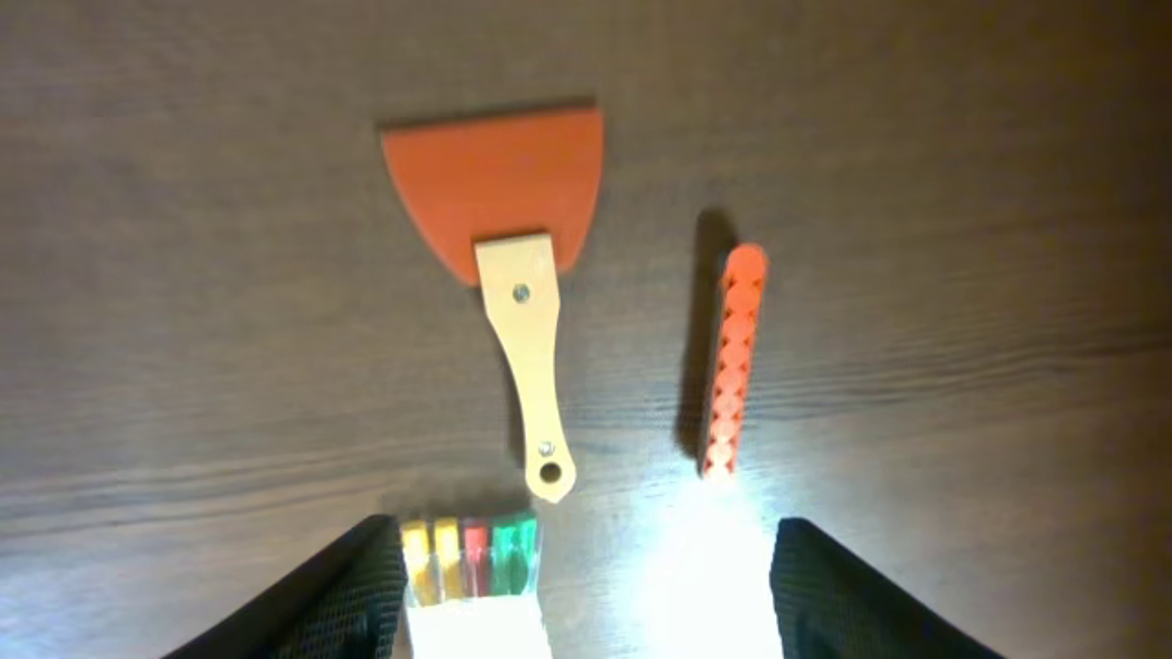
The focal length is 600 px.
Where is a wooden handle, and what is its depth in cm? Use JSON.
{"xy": [515, 259], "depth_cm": 26.8}
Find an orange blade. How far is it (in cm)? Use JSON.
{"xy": [499, 176], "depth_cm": 26.6}
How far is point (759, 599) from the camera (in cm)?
33.7
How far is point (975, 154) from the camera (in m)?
0.307
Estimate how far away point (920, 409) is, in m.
0.329
